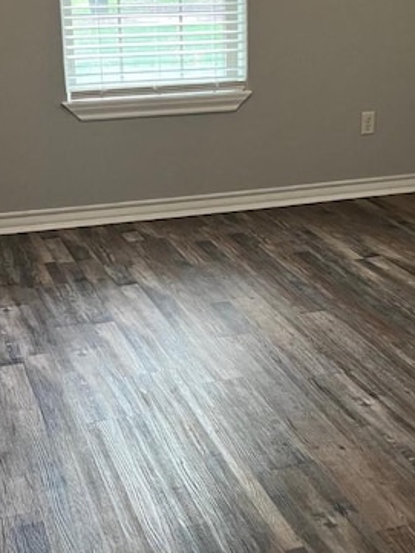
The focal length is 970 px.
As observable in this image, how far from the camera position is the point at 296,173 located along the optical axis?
4.91 metres

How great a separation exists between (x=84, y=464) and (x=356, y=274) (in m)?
1.72

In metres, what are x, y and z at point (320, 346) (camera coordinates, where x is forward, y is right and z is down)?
(3.30, 0.38, 0.24)

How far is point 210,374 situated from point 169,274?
3.11ft

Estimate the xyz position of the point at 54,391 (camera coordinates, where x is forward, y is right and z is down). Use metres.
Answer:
(3.03, -0.47, 0.35)

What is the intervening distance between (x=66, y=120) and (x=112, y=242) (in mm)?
608

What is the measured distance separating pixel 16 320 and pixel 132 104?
4.62 ft

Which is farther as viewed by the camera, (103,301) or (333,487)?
(103,301)

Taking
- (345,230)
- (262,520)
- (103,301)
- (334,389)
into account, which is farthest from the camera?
(345,230)

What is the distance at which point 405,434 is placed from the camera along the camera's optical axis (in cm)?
273

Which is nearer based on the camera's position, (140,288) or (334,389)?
(334,389)

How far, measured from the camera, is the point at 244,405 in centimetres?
292

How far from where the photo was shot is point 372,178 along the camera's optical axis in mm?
5058

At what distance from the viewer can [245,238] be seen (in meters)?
4.44

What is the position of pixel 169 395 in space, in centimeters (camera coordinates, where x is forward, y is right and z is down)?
(299, -12, 36)

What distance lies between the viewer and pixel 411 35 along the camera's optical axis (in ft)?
15.9

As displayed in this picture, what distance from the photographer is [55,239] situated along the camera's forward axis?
445 cm

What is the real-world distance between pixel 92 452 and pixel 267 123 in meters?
2.50

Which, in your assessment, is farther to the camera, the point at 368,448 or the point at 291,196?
the point at 291,196

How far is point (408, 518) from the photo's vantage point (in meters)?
2.35

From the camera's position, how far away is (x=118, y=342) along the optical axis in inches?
133

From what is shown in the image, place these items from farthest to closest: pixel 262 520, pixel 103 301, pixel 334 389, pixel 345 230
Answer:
pixel 345 230, pixel 103 301, pixel 334 389, pixel 262 520

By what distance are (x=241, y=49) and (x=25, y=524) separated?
2.87 m
